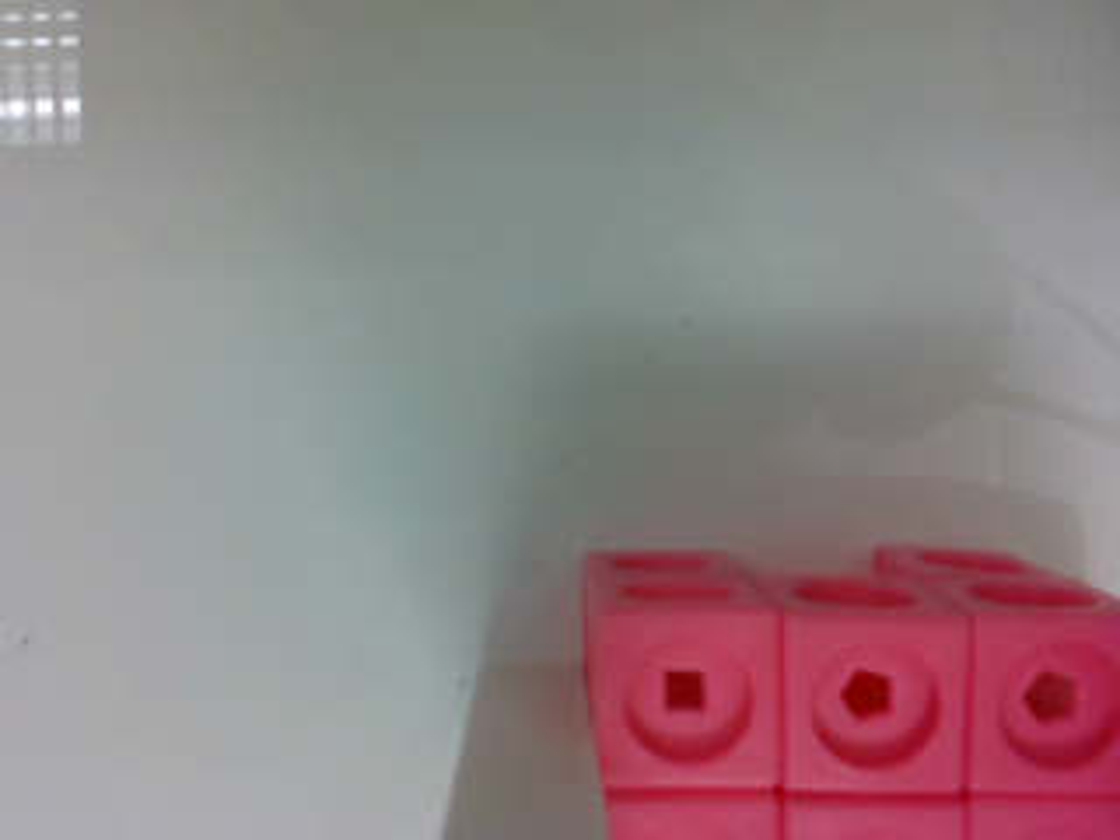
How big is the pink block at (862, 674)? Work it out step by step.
Actual span ≈ 2.4 cm
Opposite edges: (860, 787), (865, 577)
Apparent span = √((865 - 860)² + (787 - 577)²) = 210 px
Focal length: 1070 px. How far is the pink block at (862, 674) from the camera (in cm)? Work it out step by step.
Distance from the camera = focal length × actual span / apparent span = 1070 × 2.4 / 210 = 12.2 cm
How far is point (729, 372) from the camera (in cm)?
15.1
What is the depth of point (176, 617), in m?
0.151
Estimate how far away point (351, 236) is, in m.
0.150
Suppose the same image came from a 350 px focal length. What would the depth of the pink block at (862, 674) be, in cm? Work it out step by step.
Distance from the camera = focal length × actual span / apparent span = 350 × 2.4 / 210 = 4.0 cm
